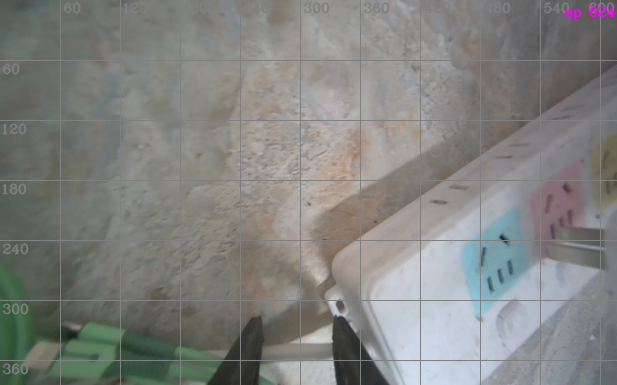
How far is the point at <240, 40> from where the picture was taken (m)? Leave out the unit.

0.083

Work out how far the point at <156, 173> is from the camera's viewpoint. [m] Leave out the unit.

0.081

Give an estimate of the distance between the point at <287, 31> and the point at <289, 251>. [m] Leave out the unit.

0.087

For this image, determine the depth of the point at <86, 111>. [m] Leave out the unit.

0.073

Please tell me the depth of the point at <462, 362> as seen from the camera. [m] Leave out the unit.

0.092

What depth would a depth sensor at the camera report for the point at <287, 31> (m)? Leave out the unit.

0.087

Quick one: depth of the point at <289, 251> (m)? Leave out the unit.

0.099

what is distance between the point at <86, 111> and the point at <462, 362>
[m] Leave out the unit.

0.172

